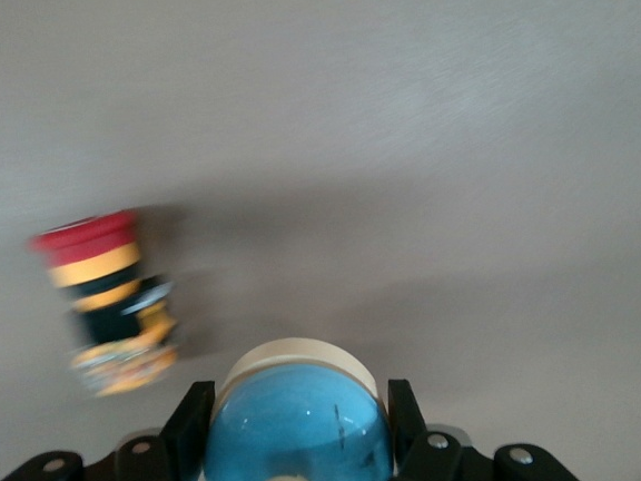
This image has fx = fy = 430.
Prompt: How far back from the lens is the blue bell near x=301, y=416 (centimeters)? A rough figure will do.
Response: Depth: 12 cm.

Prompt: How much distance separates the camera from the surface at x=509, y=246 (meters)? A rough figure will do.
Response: 0.20 m or so.

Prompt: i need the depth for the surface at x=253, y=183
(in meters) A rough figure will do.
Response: Roughly 0.20 m.

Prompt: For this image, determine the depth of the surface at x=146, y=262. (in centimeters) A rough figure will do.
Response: About 21 cm from the camera.

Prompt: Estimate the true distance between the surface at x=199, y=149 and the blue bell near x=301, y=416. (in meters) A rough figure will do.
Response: About 0.13 m, straight-line.

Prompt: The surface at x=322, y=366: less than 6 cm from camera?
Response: No

